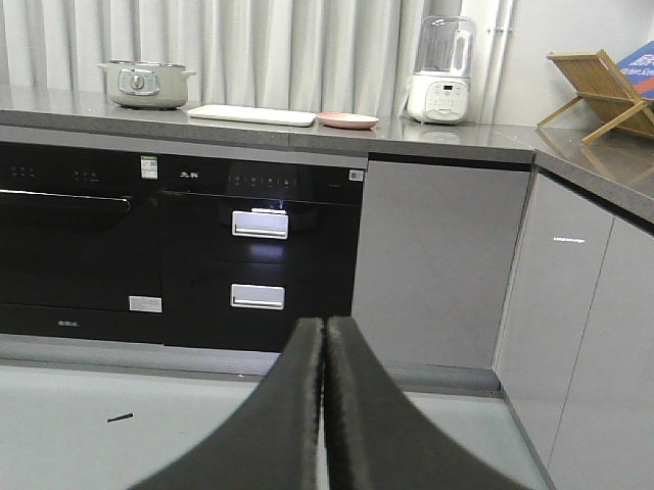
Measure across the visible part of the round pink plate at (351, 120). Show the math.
Physical span: about 18.3 cm
Endpoints: (317, 118), (376, 123)
Apparent span = sqrt((376 - 317)^2 + (123 - 118)^2) = 59 px
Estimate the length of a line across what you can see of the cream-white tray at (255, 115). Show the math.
Physical span: about 38.5 cm
Endpoints: (190, 110), (313, 120)
Apparent span = sqrt((313 - 190)^2 + (120 - 110)^2) = 123 px
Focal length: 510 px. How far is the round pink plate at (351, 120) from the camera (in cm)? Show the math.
Distance = focal length * physical span / apparent span = 510 * 18.3 / 59 = 158.2 cm
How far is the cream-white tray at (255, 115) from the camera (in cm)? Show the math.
Distance = focal length * physical span / apparent span = 510 * 38.5 / 123 = 159.6 cm
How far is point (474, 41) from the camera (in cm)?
176.4
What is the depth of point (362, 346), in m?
0.10
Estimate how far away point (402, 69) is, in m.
1.97
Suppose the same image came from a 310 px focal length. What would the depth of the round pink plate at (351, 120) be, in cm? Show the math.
Distance = focal length * physical span / apparent span = 310 * 18.3 / 59 = 96.2 cm
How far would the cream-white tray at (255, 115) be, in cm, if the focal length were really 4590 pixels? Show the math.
Distance = focal length * physical span / apparent span = 4590 * 38.5 / 123 = 1436.7 cm
